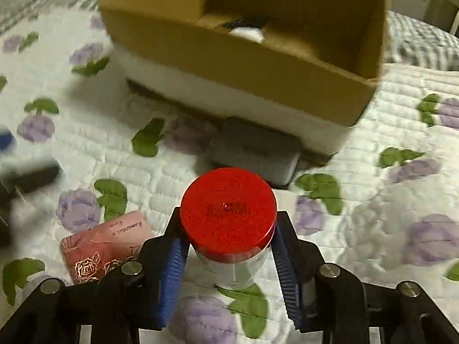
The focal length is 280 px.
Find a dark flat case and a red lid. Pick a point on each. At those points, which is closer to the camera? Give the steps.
Dark flat case: pixel (254, 152), depth ≈ 20.7 cm
Red lid: pixel (228, 209), depth ≈ 10.0 cm
Comparison: 10.0 < 20.7
Answer: red lid
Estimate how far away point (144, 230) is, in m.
0.19
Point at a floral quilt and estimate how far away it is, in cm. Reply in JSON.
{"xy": [433, 194], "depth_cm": 16.4}
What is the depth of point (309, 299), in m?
0.07
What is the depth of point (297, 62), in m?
0.15
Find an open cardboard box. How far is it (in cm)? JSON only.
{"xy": [240, 53], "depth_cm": 16.7}
